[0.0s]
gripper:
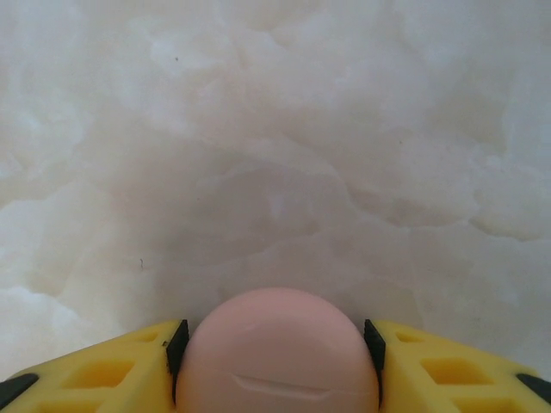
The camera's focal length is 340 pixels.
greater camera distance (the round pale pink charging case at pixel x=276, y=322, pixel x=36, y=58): Pixel x=36, y=58
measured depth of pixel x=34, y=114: 3.8 inches
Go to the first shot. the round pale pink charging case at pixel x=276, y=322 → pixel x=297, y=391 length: 0.6 inches
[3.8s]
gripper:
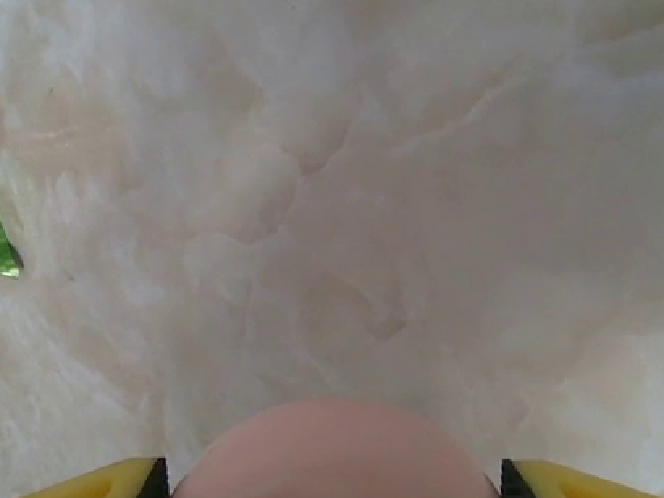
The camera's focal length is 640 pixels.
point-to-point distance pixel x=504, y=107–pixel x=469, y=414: 2.9 inches
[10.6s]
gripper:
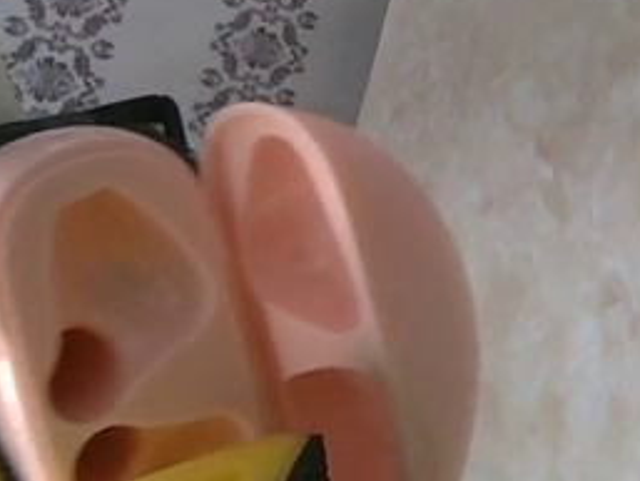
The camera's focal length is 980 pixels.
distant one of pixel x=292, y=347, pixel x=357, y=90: Pixel x=357, y=90
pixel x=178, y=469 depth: 3.4 inches
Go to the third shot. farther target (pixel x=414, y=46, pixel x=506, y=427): Pixel x=414, y=46
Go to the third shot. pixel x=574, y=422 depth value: 14.3 inches
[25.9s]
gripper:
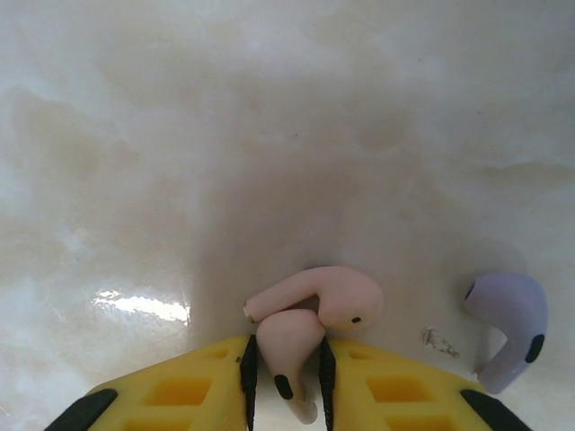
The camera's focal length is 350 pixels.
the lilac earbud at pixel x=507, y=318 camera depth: 3.1 inches
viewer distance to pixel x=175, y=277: 3.5 inches
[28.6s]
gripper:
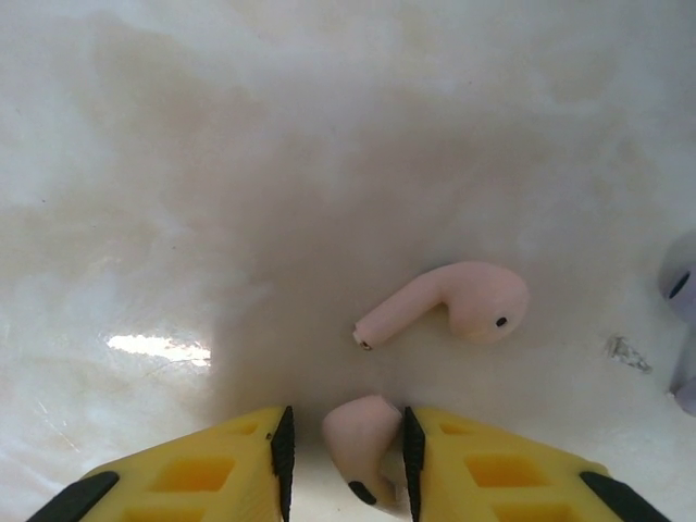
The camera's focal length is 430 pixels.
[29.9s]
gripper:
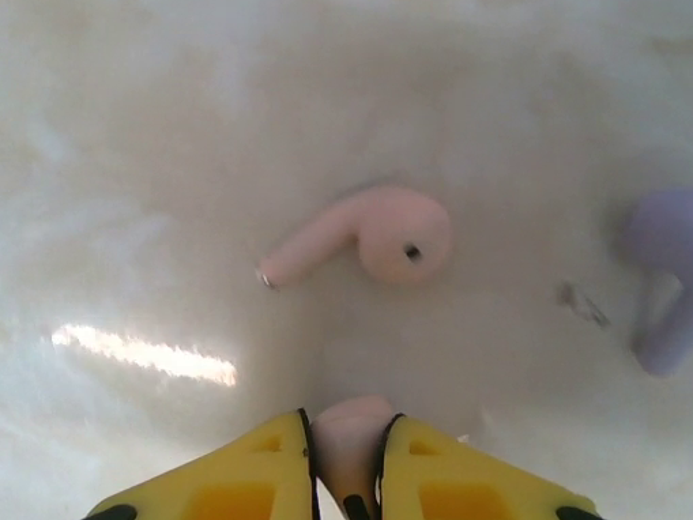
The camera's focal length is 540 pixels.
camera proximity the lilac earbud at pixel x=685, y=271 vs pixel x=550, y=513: Pixel x=550, y=513
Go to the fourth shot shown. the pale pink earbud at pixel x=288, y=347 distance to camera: 3.3 inches
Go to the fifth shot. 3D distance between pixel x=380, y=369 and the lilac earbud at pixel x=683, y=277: 2.4 inches
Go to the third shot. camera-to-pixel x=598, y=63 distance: 15.4 inches
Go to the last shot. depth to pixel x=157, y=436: 4.1 inches
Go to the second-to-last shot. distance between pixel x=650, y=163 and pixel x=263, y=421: 3.4 inches
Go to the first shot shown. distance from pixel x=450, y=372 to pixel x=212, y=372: 2.0 inches
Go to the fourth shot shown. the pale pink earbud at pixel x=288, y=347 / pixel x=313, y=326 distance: 0.3 inches
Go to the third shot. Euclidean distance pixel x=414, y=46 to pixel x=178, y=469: 21.7 inches
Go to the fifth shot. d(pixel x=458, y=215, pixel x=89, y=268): 2.9 inches
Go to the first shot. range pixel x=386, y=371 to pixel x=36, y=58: 4.9 inches
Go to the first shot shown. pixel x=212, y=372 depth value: 3.0 inches
